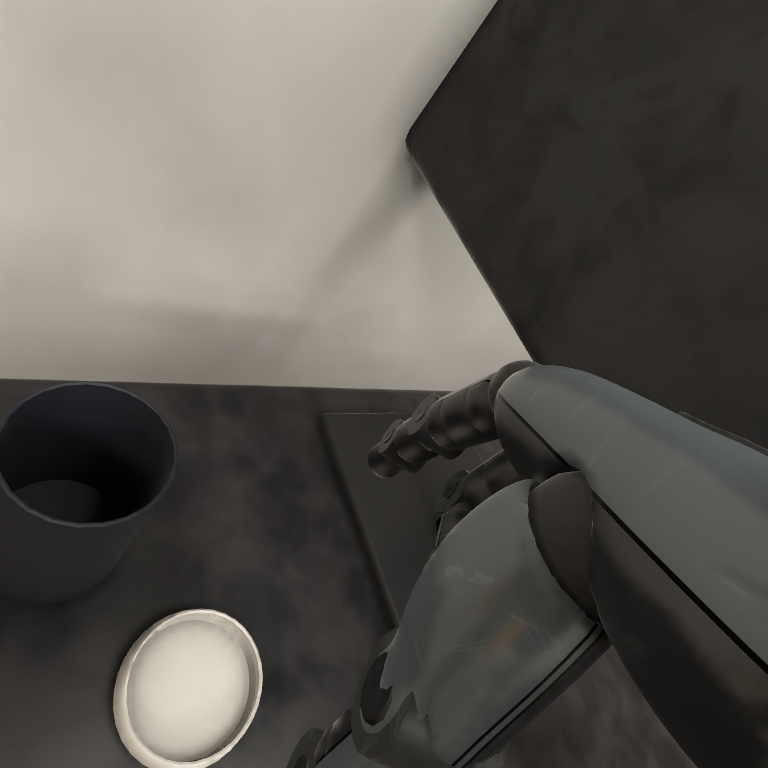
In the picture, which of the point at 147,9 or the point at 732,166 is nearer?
the point at 732,166

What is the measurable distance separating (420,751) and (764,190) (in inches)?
11.79

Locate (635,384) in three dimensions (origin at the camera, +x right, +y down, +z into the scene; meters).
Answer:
(0.149, 0.000, 0.303)

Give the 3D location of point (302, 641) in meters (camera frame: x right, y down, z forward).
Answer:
(-0.052, 0.163, 0.323)

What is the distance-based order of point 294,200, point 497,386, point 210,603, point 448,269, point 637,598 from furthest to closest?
1. point 448,269
2. point 294,200
3. point 210,603
4. point 497,386
5. point 637,598

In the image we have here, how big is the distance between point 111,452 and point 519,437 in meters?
0.24

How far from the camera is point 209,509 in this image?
33.7 centimetres

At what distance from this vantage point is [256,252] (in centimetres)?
51.3

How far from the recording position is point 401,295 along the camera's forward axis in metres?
0.67

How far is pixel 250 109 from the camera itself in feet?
1.27

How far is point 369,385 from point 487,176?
1.646ft

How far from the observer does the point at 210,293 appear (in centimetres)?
53.8

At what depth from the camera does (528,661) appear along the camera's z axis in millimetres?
79

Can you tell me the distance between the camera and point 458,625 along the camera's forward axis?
0.274ft

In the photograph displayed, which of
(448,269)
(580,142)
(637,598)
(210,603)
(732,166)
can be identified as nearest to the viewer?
(637,598)

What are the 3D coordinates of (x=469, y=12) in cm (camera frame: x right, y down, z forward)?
(6.5, -28.2, 38.7)

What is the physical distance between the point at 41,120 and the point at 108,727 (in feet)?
1.21

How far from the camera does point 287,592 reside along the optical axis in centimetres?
33.5

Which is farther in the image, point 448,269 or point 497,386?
point 448,269

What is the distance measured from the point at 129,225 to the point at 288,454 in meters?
0.24

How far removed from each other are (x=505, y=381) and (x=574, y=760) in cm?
40.3

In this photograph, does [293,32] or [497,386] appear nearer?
[497,386]

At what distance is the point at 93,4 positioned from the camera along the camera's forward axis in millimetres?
302
